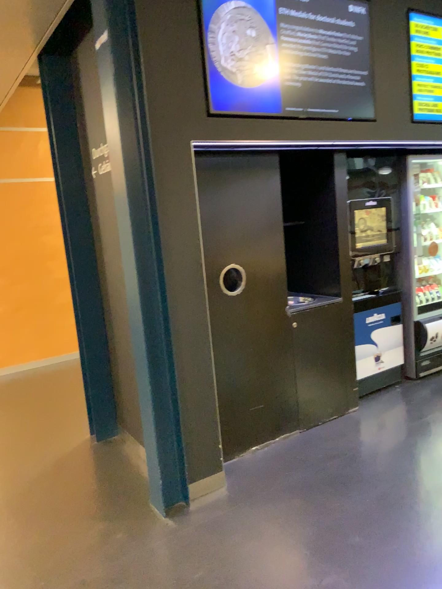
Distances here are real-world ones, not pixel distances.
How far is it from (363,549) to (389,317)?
2119 millimetres

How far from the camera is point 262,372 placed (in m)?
3.11

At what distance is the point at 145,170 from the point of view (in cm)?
232

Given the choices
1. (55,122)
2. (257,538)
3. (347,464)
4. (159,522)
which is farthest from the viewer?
(55,122)

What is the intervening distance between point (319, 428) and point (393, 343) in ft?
3.55

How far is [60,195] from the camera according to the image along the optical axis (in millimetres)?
3346

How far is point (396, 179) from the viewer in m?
3.74

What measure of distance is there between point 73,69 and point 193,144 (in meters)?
1.12

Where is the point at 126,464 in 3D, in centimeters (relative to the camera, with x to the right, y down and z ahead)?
(-58, 109, 303)

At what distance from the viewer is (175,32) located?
7.82 feet

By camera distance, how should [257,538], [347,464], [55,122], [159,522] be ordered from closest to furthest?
[257,538]
[159,522]
[347,464]
[55,122]

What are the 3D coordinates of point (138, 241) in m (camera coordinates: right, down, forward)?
(-0.39, -0.22, 2.33)

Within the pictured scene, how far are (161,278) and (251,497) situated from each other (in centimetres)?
125

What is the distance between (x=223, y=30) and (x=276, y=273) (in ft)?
4.61

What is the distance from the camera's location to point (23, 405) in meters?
4.13

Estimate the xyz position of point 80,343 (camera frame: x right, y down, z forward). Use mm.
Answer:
(-975, 383, 3420)

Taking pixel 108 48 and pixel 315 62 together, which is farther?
pixel 315 62

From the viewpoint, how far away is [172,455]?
254cm

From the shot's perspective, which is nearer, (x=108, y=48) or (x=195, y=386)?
(x=108, y=48)

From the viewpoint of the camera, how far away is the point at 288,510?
2.42 m

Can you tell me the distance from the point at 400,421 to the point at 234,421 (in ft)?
3.78

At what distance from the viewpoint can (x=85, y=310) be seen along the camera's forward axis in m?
3.35

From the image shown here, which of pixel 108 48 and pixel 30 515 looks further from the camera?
pixel 30 515
